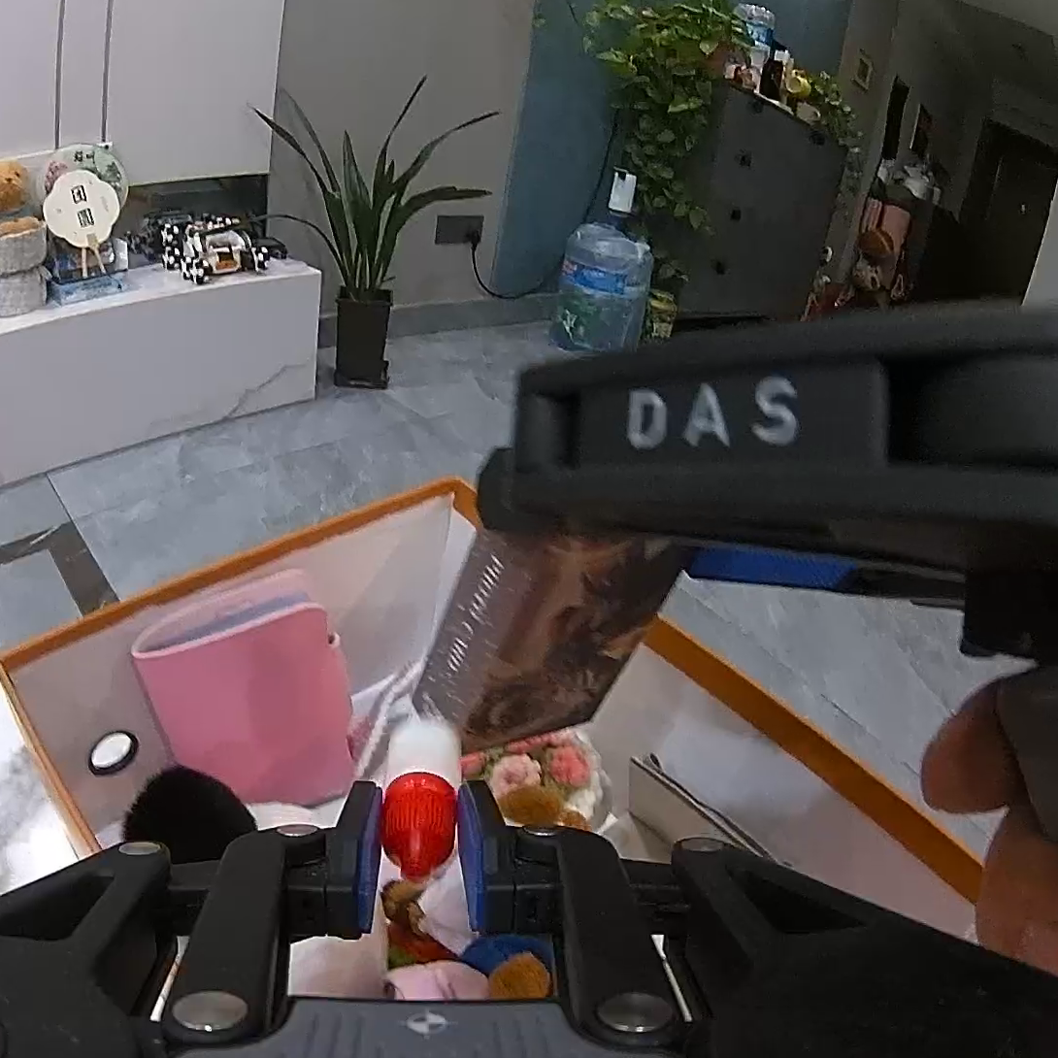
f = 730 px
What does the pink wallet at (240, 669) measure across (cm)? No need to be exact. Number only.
8

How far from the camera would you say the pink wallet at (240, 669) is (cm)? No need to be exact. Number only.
25

